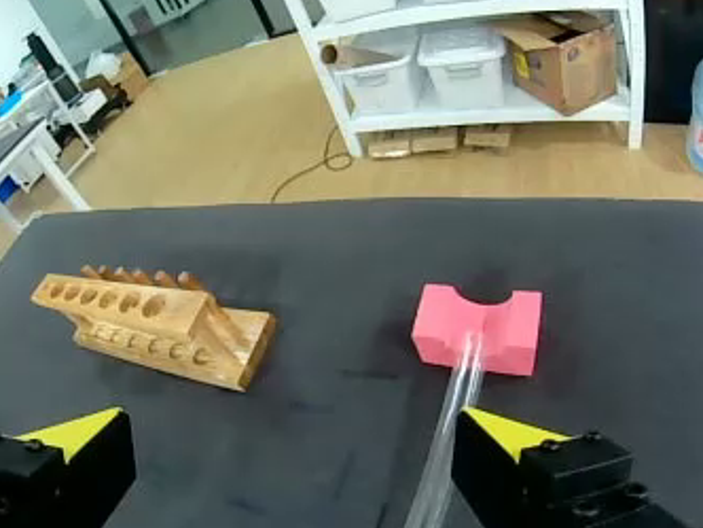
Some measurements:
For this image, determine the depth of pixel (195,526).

about 26.6cm

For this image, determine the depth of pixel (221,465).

about 29.7cm

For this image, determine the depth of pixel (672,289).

about 27.4cm

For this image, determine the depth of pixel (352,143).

about 181.1cm

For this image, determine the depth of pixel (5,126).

about 258.5cm

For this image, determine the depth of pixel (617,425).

about 23.3cm

